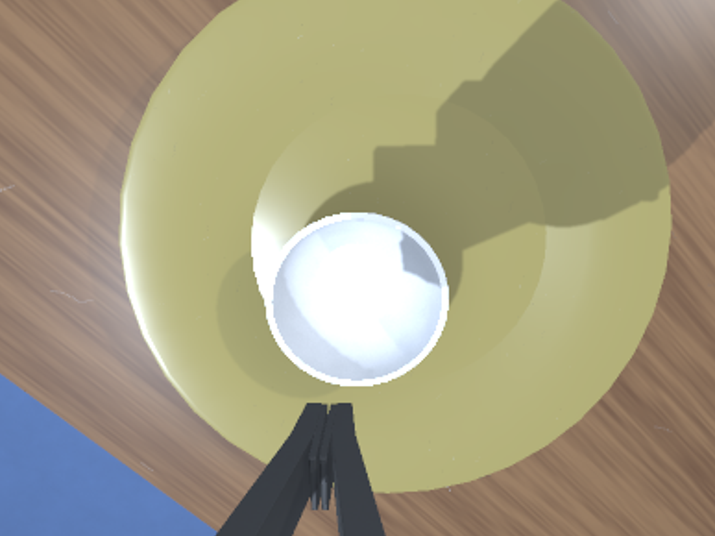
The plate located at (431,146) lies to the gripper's right.
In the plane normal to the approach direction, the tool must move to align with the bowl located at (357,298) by 0.2 centimetres right and 0.4 centimetres up.
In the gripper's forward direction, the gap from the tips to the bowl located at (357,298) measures 11.0 centimetres.
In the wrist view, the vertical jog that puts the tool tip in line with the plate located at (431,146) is 8.1 centimetres up.
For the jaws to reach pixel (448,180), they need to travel 4.9 centimetres right, 6.4 centimetres up and 11.8 centimetres forward.
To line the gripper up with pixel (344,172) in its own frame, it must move 6.8 centimetres up.
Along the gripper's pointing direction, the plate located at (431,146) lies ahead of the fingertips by 11.7 centimetres.
